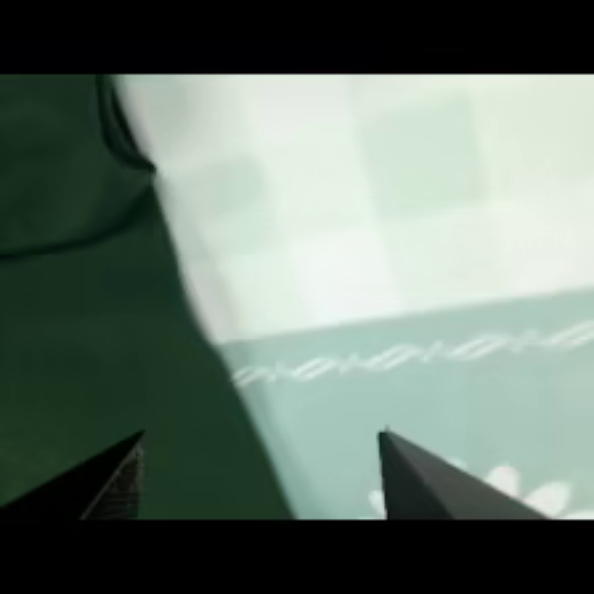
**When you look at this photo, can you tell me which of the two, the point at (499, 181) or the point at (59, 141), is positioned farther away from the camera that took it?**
The point at (59, 141) is farther.

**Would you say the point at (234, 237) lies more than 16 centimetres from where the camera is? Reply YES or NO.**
YES

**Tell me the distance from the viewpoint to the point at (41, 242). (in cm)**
It's 30.2 centimetres away.

